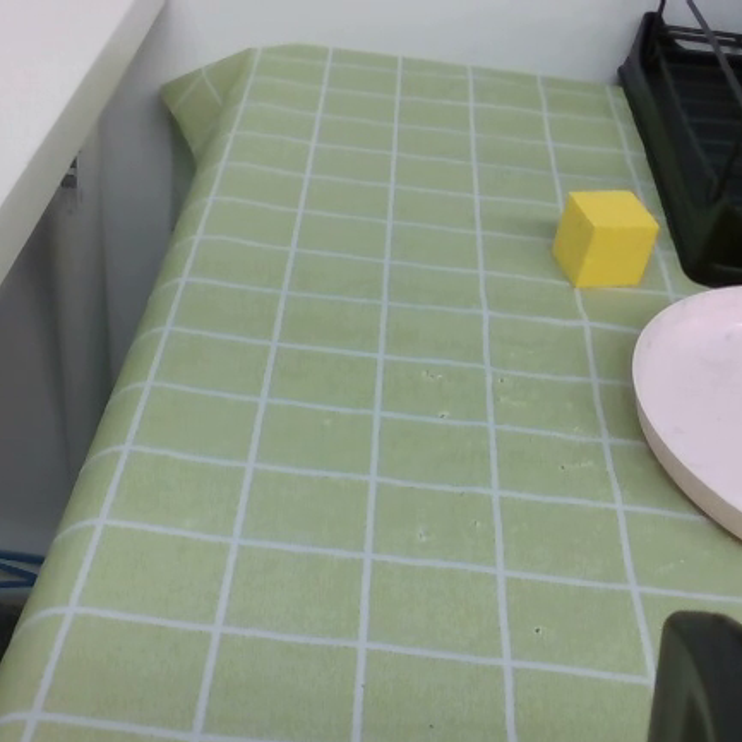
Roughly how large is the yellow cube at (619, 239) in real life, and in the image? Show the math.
Real size: about 5.2 cm
Edges: (556, 239), (655, 239)
Size in the image = 655 - 556 = 99 px
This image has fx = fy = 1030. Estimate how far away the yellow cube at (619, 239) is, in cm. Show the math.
Depth = focal length * real size / size in the image = 1030 * 5.2 / 99 = 54.1 cm
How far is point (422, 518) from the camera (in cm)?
40.1
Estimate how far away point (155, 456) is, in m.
0.418
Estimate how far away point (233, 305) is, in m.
0.507
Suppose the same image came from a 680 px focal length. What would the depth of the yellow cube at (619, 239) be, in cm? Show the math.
Depth = focal length * real size / size in the image = 680 * 5.2 / 99 = 35.7 cm
